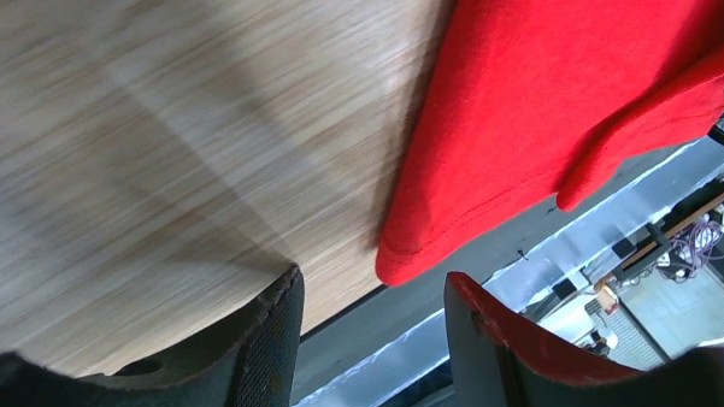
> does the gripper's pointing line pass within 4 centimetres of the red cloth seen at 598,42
no
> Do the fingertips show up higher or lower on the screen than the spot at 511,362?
higher
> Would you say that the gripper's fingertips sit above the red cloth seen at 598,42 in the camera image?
no
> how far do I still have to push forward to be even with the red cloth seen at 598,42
26 millimetres
